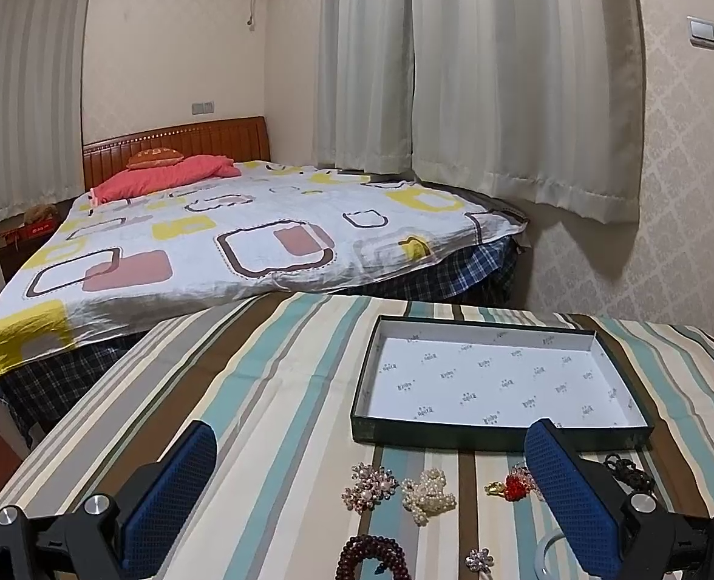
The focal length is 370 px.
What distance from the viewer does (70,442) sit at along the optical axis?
0.321 m

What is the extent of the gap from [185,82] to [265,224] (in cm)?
212.1

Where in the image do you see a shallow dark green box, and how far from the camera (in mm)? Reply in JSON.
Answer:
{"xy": [493, 436], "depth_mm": 320}

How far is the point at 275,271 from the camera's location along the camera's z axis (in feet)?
2.487

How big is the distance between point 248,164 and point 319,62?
1037 millimetres

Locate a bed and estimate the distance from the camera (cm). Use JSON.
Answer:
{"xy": [251, 232], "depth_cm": 89.0}

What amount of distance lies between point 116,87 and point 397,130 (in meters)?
2.047

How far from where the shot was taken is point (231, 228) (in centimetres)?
92.8

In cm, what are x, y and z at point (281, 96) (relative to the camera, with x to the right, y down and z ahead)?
(-55.3, -141.0, 242.4)

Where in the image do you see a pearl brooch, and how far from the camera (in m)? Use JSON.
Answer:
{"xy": [428, 494], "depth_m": 0.273}

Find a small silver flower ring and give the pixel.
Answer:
(479,561)

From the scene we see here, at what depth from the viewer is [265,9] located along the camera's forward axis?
2.301 meters

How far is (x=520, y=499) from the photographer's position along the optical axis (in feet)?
0.896

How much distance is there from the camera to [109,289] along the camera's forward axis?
0.582 metres

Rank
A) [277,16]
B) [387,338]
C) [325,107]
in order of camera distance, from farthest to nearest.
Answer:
1. [277,16]
2. [325,107]
3. [387,338]

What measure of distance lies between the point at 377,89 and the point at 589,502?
61.15 inches

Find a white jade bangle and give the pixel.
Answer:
(549,566)

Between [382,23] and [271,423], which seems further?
[382,23]

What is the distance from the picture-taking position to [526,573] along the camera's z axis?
0.673ft

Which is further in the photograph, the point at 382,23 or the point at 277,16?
the point at 277,16

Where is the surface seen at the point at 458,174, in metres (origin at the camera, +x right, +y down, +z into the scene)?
(0.346, -0.406, 1.229)

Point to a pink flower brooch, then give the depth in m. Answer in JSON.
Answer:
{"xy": [367, 485], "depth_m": 0.289}

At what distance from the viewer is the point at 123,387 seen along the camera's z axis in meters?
0.422
